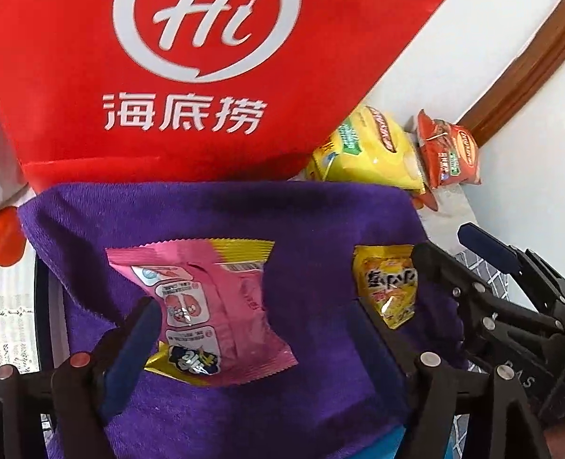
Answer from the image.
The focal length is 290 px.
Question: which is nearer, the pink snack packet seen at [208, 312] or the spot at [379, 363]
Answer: The spot at [379, 363]

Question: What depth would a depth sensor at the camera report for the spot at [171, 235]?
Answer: 7.7 in

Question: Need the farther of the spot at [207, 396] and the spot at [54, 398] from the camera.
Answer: The spot at [207, 396]

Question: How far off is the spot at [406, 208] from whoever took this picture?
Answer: 11.4 in

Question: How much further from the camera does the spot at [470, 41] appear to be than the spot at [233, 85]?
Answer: 6.4 in

